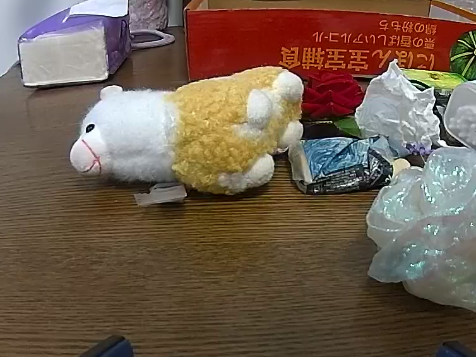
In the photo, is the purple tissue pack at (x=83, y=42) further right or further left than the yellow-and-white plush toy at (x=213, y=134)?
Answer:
Left
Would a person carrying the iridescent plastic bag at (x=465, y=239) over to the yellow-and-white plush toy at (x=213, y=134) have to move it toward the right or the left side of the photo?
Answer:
Left
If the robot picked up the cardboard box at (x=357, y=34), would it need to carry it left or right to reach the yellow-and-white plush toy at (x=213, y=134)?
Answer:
Left
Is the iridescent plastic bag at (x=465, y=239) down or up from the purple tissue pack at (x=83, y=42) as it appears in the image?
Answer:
Down
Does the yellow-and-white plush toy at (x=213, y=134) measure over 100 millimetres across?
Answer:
No
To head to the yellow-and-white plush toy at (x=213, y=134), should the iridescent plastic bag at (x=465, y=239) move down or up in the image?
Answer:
Up
